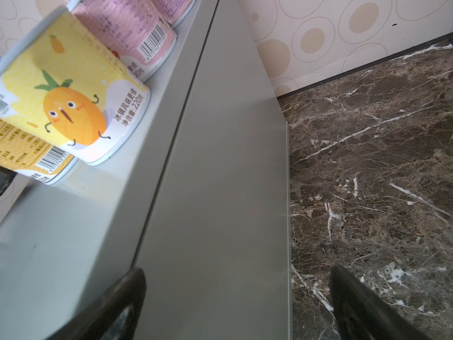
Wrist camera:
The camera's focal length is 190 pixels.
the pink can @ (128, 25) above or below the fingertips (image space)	above
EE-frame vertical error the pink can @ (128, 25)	up by 11 centimeters
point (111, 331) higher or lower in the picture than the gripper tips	lower
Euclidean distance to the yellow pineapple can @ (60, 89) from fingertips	13 centimeters
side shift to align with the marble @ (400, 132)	right by 33 centimeters
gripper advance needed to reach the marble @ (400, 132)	30 centimeters
